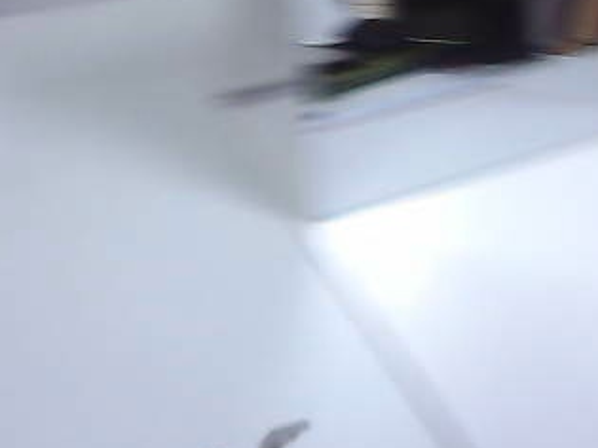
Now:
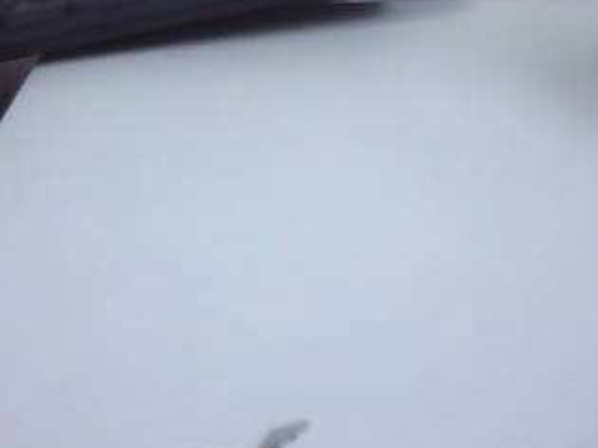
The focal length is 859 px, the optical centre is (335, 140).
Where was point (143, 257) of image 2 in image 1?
out of view
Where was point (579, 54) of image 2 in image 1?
[72, 63]
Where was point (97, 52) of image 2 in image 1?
out of view
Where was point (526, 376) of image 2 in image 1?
out of view
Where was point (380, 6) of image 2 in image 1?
out of view
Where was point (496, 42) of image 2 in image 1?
out of view
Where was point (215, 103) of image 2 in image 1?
out of view
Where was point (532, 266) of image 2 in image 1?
out of view
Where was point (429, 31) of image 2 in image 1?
out of view
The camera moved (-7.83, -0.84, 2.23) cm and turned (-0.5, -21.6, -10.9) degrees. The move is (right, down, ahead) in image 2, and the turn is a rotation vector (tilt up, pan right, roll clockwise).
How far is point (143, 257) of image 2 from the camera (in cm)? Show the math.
Match in image 1: out of view, so can't triangulate
Depth by eye ≈ 30.0 cm
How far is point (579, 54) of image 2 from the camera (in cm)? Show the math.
Match in image 1: (72, 63)
Lens distortion: small
With the camera's turn undone = (72, 63) rotated by (0.5, 21.6, 10.9) degrees = (421, 42)
Disparity in x = 421 - 579 = -158 px
Pixels from centre = 421 - 335 = 86 px
Depth = (focal length · move right - pixels from centre · move ahead) / disparity = (859 · (-7.83) - 86 · 2.23) / (-158) = (-6725.97 - 191.78) / (-158) = -6917.75 / (-158) = 43.8 cm
